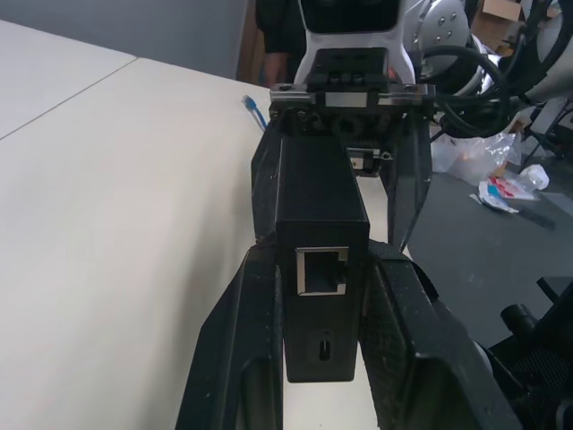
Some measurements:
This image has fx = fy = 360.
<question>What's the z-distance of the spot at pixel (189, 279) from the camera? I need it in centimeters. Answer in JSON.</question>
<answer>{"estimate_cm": 24}</answer>
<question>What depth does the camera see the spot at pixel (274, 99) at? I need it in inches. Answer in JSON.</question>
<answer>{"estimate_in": 6}</answer>
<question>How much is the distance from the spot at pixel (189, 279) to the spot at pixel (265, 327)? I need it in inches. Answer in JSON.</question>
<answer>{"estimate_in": 7}</answer>
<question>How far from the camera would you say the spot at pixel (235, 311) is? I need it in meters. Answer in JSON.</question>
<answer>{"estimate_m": 0.07}</answer>
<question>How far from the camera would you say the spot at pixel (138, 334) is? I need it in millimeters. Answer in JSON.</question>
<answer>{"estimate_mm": 200}</answer>
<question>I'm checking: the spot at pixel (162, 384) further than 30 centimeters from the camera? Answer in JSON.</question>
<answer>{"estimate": false}</answer>
